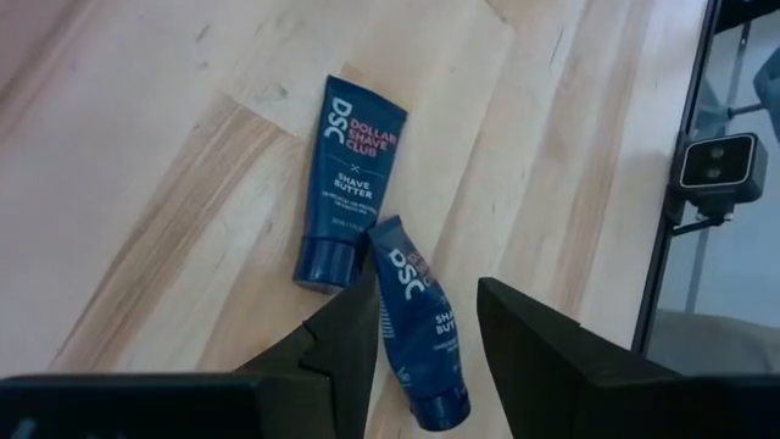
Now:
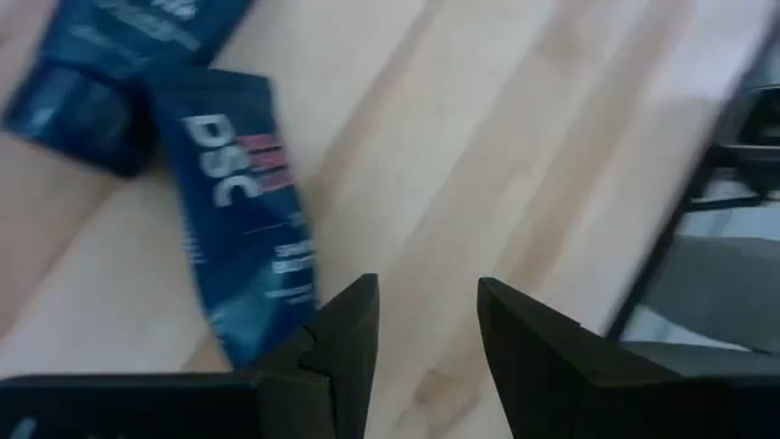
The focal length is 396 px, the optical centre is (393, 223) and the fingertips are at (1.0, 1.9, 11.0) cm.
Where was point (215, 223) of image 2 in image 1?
[401, 310]
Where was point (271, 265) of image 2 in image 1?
[435, 329]
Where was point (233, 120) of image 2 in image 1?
[402, 248]
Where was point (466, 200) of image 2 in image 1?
[520, 263]
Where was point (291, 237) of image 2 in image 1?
[443, 310]
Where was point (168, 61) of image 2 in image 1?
[368, 224]
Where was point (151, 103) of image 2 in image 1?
[373, 250]
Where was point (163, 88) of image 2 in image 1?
[374, 241]
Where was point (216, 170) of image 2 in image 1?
[405, 279]
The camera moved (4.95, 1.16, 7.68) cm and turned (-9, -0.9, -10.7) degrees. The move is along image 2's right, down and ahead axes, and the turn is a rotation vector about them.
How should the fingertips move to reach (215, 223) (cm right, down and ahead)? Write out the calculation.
Same point in image 1: (401, 310)
Lens distortion: small
Corrected for the turn = (401, 310) rotated by (9, 0.9, 10.7) degrees = (397, 247)
Shift in x = 397 − 215 = 182 px
Pixels from centre = 397 − 393 = 4 px
Depth = (focal length × move right − pixels from centre × move ahead) / shift = (396 × 4.95 − 4 × 7.68) / 182 = (1960.2 − 30.72) / 182 = 1929.48 / 182 = 10.6 cm
Right of the camera = (x − centre x) × depth / focal length = (215 − 393) × 10.6 / 396 = -4.8 cm
Down from the camera = (y − centre y) × depth / focal length = (223 − 223) × 10.6 / 396 = 0.0 cm
From the fingertips = (right, down, depth) − fingertips = (-4.8, 0.0, 10.6) − (1.0, 1.9, 11.0) = (-5.8, -1.9, -0.4) cm
Would the fingertips close on that exact spot? no
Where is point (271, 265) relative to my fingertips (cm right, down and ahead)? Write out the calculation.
Same point in image 1: (435, 329)
Lens distortion: small
Corrected for the turn = (435, 329) rotated by (9, 0.9, 10.7) degrees = (426, 271)
Shift in x = 426 − 271 = 155 px
Pixels from centre = 426 − 393 = 33 px
Depth = (focal length × move right − pixels from centre × move ahead) / shift = (396 × 4.95 − 33 × 7.68) / 155 = (1960.2 − 253.44) / 155 = 1706.76 / 155 = 11.0 cm
Right of the camera = (x − centre x) × depth / focal length = (271 − 393) × 11.0 / 396 = -3.4 cm
Down from the camera = (y − centre y) × depth / focal length = (265 − 223) × 11.0 / 396 = 1.2 cm
From the fingertips = (right, down, depth) − fingertips = (-3.4, 1.2, 11.0) − (1.0, 1.9, 11.0) = (-4.4, -0.7, 0.0) cm
Would the fingertips close on that exact spot? maybe
